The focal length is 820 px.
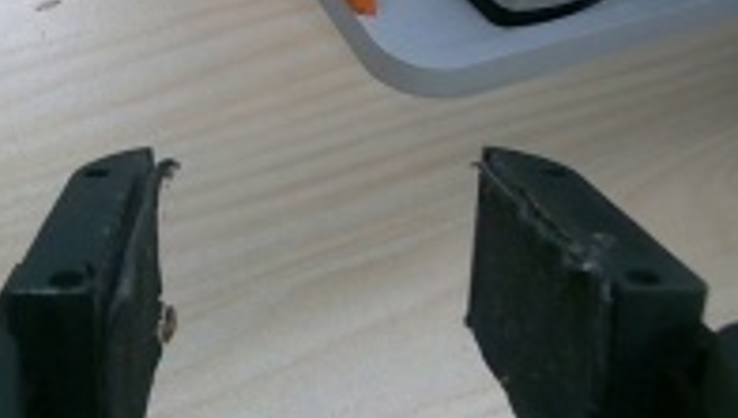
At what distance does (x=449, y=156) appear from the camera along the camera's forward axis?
243 millimetres

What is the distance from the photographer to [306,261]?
0.700 feet

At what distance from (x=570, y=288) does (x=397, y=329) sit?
12.7cm

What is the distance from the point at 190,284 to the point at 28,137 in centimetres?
6.7

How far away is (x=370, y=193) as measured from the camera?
230mm

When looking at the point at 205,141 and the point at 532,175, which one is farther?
the point at 205,141

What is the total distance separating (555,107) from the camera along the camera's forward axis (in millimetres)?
263

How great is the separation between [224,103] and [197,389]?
0.090 meters

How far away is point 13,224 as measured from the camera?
8.01 inches

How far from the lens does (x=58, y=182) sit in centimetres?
21.4

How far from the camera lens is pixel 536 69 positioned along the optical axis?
267 mm

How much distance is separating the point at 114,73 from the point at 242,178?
0.056 m

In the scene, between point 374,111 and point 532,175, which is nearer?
point 532,175

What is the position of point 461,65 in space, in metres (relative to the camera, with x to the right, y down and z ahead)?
(0.027, -0.044, 0.252)

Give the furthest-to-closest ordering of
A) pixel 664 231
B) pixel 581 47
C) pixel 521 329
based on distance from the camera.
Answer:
pixel 581 47 > pixel 664 231 > pixel 521 329

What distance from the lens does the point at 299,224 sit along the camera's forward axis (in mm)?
220

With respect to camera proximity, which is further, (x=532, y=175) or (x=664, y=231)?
(x=664, y=231)

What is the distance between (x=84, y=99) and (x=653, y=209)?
0.549 feet

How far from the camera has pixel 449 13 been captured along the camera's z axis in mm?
265

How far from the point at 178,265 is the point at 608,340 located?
0.146 meters

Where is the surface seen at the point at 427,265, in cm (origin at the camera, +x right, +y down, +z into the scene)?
(1.4, 1.4, 22.0)

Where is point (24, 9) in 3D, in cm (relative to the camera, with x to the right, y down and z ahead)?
(-11.2, -6.5, 24.9)

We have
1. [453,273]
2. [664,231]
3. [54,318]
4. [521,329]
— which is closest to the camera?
[54,318]
